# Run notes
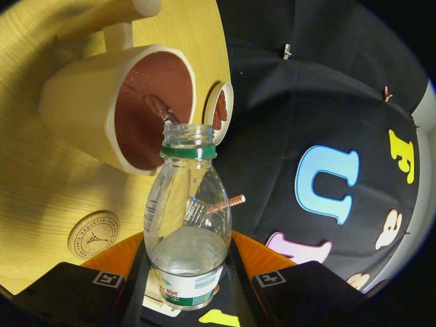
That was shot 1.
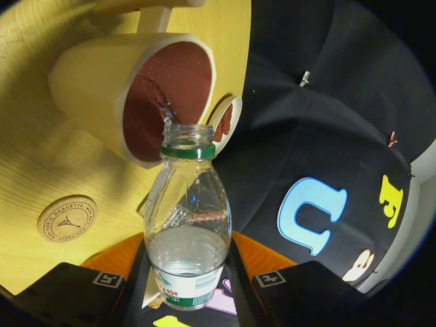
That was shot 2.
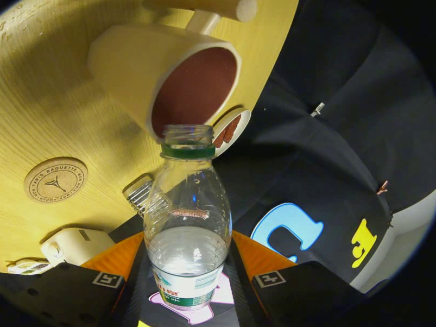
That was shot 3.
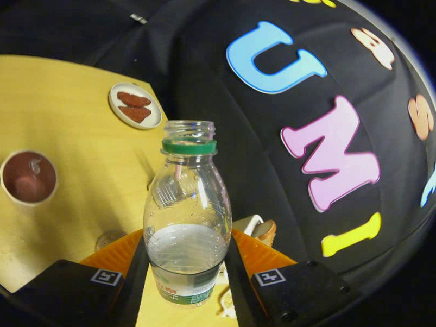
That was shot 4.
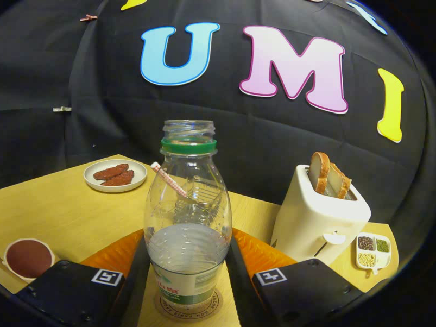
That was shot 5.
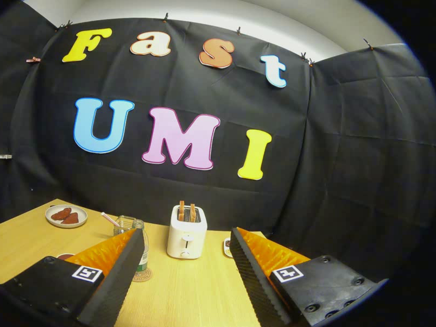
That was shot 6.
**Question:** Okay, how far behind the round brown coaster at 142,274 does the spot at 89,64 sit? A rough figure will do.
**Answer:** about 10 inches

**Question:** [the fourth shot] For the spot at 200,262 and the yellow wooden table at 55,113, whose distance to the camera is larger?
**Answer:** the yellow wooden table at 55,113

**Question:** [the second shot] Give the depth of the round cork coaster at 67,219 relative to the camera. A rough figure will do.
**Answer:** about 6 inches

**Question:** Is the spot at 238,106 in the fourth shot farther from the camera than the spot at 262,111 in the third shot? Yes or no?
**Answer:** no

